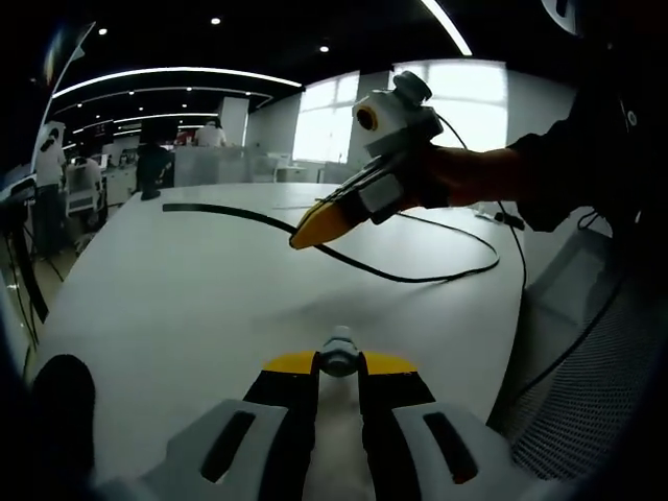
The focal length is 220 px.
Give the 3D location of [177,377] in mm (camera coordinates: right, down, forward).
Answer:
(-111, 86, 104)

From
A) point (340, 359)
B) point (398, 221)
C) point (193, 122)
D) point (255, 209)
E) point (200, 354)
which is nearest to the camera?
point (340, 359)

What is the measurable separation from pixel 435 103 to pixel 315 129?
8.593 ft

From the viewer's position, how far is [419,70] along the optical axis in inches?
86.85

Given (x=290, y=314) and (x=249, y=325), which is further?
(x=290, y=314)

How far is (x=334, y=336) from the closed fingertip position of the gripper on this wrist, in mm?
15

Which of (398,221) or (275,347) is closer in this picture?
(275,347)

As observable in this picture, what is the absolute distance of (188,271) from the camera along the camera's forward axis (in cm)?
22.9

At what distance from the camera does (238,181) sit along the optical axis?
1065 millimetres

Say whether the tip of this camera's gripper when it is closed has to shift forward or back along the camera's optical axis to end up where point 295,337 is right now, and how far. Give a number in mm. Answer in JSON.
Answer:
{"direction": "forward", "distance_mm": 55}

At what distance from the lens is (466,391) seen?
126mm

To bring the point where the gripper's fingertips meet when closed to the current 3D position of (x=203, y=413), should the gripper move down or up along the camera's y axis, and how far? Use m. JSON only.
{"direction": "down", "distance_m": 0.039}

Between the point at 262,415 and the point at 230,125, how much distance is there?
6720 mm

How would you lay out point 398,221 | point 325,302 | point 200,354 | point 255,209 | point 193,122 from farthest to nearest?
point 193,122, point 398,221, point 255,209, point 325,302, point 200,354

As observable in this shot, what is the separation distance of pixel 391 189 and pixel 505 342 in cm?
20.8

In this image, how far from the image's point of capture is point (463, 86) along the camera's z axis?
1.829 m

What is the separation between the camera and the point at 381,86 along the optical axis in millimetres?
2715

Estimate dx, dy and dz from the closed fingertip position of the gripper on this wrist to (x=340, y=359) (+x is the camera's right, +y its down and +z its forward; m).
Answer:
(-0.002, -0.001, -0.006)

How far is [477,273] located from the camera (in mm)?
350

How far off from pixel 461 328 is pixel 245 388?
21.3cm

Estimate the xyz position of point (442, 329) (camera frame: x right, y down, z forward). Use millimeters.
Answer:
(108, 79, 201)

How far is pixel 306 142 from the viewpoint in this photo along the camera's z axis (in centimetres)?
434.7

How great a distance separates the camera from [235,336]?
15.7 cm

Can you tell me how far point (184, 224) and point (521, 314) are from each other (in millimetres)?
632

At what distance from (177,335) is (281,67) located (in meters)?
5.413

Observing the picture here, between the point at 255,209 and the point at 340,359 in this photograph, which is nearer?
the point at 340,359

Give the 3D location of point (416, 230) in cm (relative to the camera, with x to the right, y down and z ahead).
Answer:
(21.9, -6.2, 58.2)
